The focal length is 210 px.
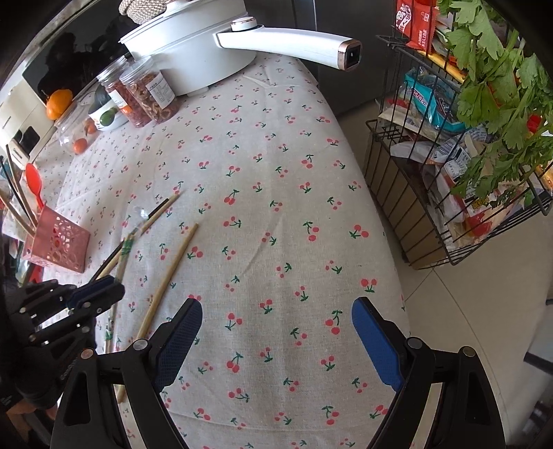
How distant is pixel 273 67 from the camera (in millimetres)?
282

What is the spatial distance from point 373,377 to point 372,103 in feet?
2.717

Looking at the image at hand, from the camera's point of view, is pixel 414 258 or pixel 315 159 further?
pixel 414 258

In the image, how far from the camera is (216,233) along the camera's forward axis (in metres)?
0.194

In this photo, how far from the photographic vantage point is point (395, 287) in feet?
0.509

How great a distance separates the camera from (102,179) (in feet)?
0.855

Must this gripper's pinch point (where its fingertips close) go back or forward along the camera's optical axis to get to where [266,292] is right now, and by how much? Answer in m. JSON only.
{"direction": "forward", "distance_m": 0.039}

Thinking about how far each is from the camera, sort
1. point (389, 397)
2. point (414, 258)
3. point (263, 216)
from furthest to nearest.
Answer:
point (414, 258) → point (263, 216) → point (389, 397)

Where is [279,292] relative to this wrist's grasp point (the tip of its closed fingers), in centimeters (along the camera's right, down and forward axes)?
(0.0, 0.2, 3.7)

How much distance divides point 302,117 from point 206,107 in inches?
6.18

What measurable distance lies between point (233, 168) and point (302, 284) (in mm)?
142

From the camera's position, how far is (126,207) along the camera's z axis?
8.98 inches

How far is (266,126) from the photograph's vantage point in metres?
0.230

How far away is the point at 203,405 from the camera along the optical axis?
13.7 centimetres

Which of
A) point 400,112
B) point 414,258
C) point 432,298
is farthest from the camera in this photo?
point 432,298

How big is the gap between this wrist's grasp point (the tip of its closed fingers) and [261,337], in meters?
0.047

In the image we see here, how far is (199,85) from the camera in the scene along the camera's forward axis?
0.869 ft

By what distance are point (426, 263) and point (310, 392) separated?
1.079 ft

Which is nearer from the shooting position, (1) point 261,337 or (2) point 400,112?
(1) point 261,337

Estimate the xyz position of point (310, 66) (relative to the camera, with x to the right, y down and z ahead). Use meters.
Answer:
(0.079, -0.434, 0.384)

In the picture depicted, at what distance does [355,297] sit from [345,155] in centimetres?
14.1

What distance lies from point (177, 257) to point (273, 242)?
9.6 centimetres

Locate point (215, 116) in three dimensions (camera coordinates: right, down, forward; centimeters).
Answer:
(-9.0, -18.1, 25.5)

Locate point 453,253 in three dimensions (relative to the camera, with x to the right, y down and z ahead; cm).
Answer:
(26.4, 1.5, 24.1)

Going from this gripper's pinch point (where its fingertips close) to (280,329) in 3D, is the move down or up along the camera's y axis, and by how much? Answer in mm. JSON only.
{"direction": "down", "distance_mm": 30}

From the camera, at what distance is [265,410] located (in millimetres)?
129

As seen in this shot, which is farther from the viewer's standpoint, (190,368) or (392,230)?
(392,230)
